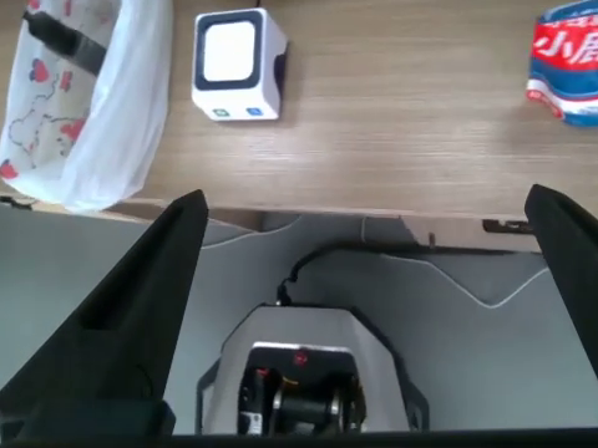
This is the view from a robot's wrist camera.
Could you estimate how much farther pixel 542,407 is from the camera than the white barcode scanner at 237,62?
50.7 cm
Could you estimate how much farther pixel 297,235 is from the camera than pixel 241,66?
76.4 cm
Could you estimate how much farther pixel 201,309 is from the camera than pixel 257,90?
84.8 cm
